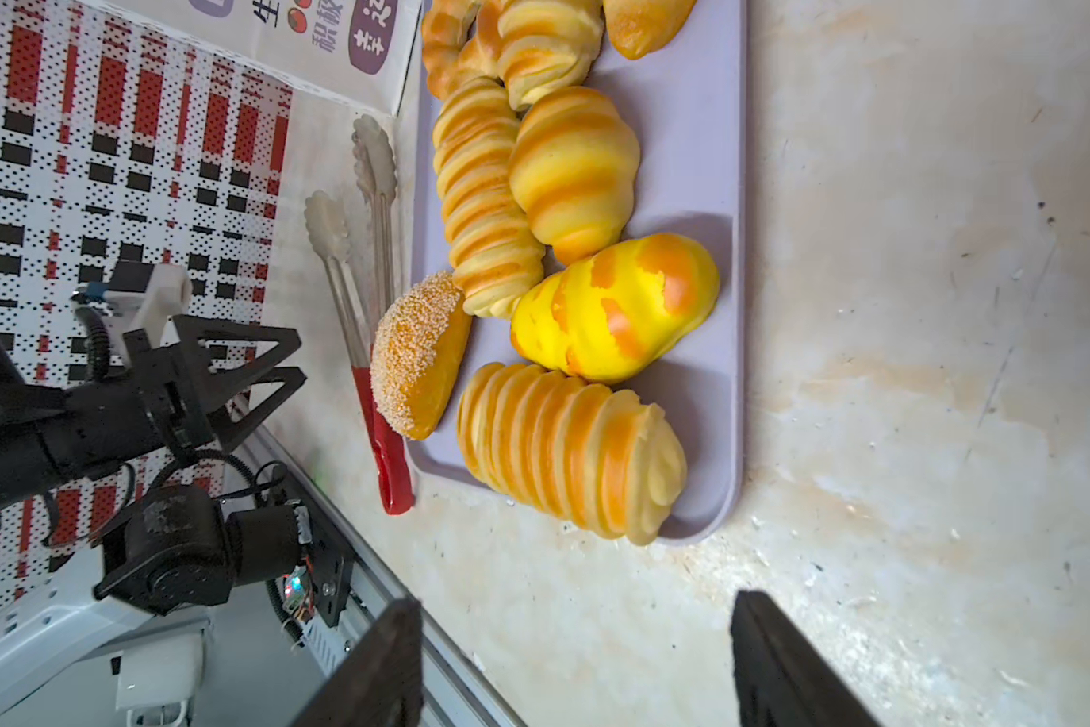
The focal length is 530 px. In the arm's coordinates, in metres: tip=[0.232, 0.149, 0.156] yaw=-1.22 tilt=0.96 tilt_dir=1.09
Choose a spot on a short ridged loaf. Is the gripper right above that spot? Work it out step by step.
Short ridged loaf: at (563, 441)
Going straight down, the gripper lands at: (841, 535)
Offset right in the image ~ -0.092 m
Offset up in the image ~ 0.033 m
Image right, in the arm's axes = (cos(yaw), sin(yaw)) = (cos(-1.22), sin(-1.22)) = (0.344, -0.939)
Image up, in the arm's axes = (-sin(yaw), cos(yaw)) = (0.939, 0.344)
Move = offset right * image right + offset up * image up = -0.092 * (0.344, -0.939) + 0.033 * (0.939, 0.344) = (-0.001, 0.098) m
Target = tip + move = (0.232, 0.149) + (-0.001, 0.098) = (0.231, 0.247) m
Distance to move = sqrt((-0.001)**2 + 0.098**2) = 0.098 m
Lined up (within 0.02 m)? 0.098 >= 0.02, so no
